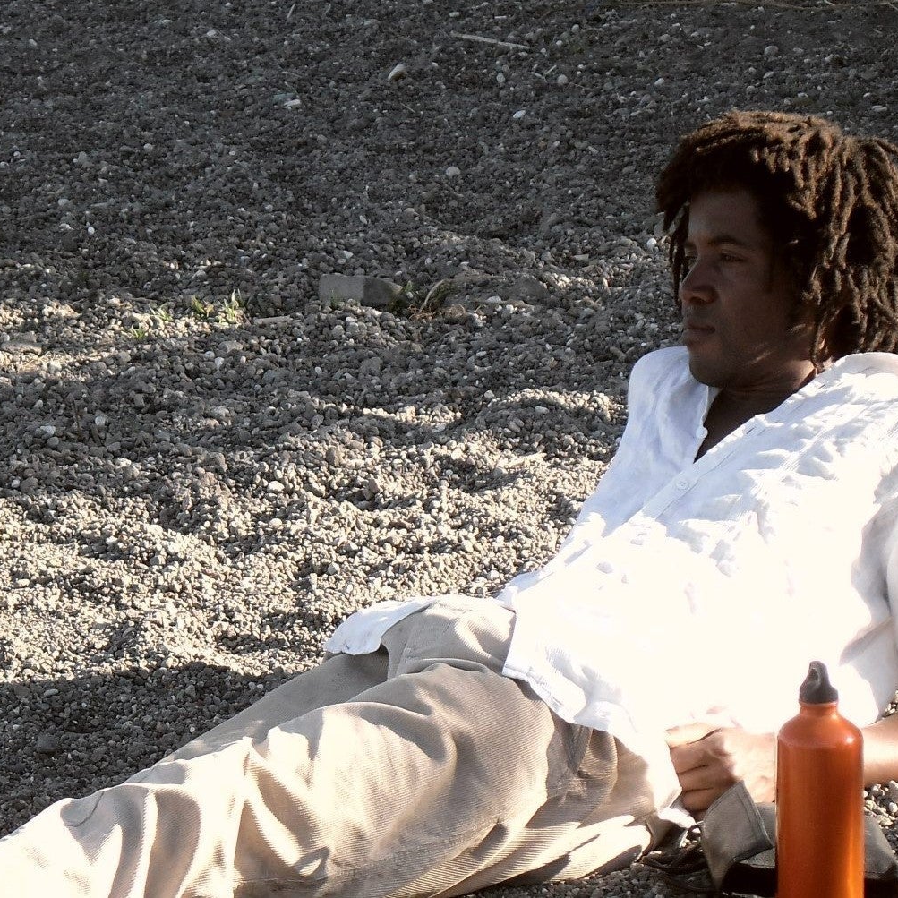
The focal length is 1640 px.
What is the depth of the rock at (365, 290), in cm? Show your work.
Edge pixels: (318, 287), (401, 294)
Physical size: about 25.2 cm
Size in the image = sqrt((401 - 318)^2 + (294 - 287)^2) = 83 px
Distance = focal length * physical size / size in the image = 1640 * 25.2 / 83 = 497.9 cm
